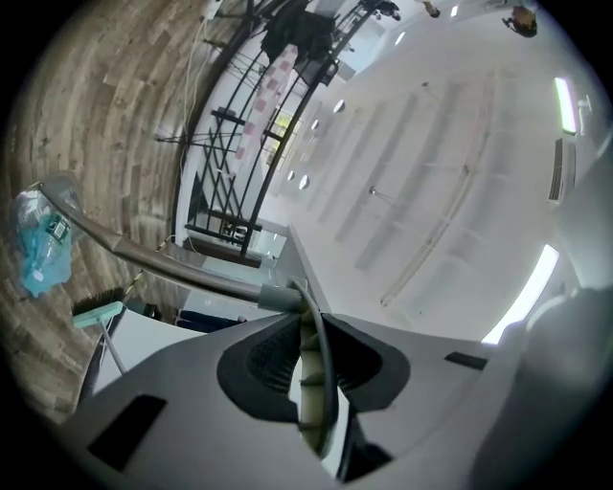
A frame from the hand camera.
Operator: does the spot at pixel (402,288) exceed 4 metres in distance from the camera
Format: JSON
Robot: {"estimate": false}
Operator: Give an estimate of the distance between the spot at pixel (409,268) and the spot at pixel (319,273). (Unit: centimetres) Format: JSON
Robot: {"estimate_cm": 145.2}
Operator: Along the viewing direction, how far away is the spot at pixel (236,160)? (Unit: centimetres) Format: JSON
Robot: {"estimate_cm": 86.4}
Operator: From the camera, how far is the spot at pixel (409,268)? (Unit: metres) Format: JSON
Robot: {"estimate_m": 1.914}
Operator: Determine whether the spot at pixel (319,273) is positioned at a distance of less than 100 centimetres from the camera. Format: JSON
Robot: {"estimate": false}
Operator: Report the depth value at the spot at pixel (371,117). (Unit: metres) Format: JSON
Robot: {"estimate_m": 3.185}
